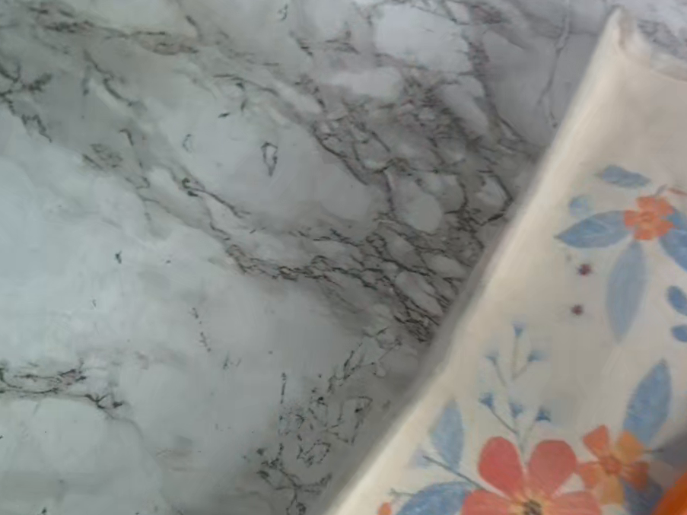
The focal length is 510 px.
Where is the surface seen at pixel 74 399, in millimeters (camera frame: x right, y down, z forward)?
(-115, 61, 248)

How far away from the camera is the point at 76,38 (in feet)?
0.92

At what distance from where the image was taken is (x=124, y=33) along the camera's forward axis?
0.28 m

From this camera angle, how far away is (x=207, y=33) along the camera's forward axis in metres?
0.29

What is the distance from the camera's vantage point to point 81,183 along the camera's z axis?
0.27 metres

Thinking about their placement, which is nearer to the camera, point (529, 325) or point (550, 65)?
point (529, 325)

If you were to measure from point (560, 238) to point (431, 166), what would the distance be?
0.353 ft

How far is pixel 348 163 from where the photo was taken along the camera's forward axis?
0.29m

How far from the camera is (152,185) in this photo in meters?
0.27

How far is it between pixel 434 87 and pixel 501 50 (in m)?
0.05

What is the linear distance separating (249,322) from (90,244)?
0.249ft

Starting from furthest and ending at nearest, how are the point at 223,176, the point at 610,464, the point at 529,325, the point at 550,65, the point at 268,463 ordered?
the point at 550,65 → the point at 223,176 → the point at 268,463 → the point at 529,325 → the point at 610,464

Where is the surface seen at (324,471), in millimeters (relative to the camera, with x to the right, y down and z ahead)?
(-8, 101, 253)

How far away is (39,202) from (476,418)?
0.21m

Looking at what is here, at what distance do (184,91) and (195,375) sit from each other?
13.1 cm

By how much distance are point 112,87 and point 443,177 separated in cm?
16.6

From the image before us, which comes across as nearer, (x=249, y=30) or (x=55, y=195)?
(x=55, y=195)

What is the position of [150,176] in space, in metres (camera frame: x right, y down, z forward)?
(-0.087, -0.033, 0.273)

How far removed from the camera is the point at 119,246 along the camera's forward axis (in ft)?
0.87

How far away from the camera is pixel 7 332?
0.25 metres

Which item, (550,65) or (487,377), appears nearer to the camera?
(487,377)

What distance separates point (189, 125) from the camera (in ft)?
0.92

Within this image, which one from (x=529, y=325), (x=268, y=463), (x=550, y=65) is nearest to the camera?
(x=529, y=325)
